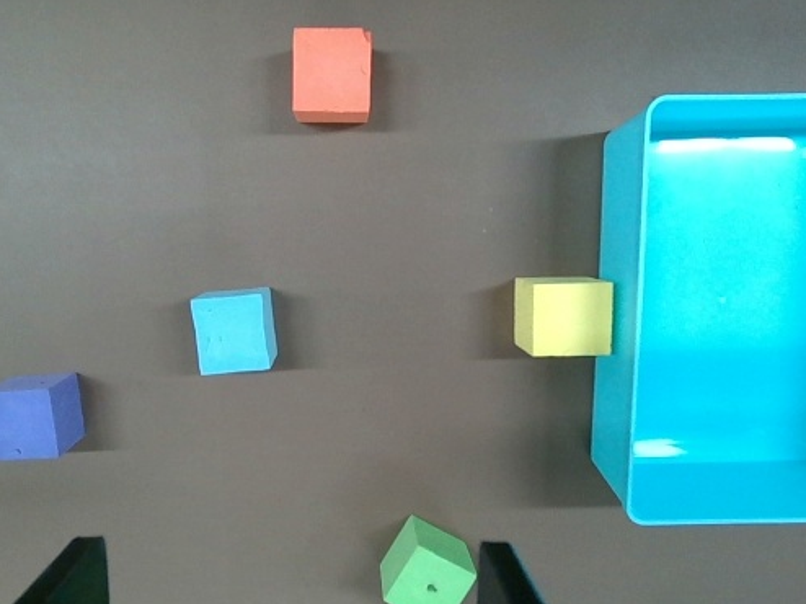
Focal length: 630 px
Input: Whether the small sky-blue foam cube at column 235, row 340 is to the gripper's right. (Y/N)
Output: N
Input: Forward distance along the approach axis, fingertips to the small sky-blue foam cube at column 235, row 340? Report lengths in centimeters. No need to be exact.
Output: 35
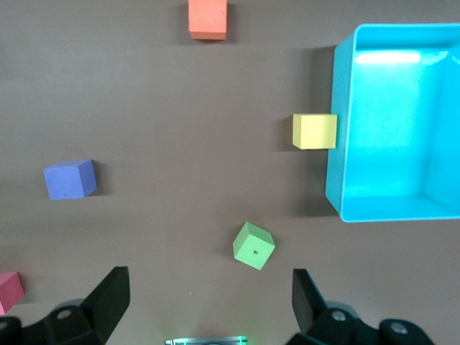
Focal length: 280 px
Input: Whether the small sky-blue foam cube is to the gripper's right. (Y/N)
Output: N
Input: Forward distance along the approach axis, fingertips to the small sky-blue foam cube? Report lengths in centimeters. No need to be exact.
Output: 33
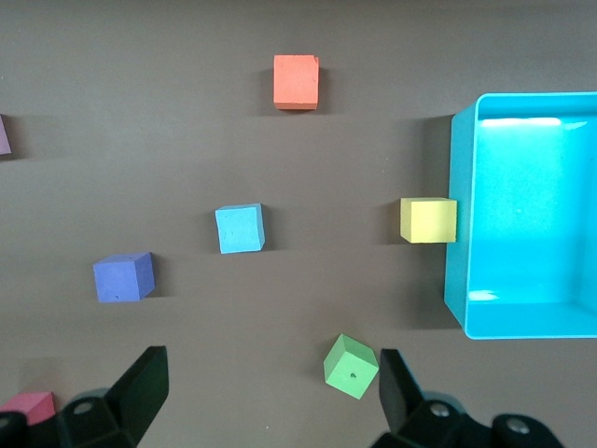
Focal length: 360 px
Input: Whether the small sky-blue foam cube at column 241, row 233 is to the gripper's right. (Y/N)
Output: N
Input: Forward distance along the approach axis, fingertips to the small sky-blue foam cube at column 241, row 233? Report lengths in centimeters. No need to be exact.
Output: 35
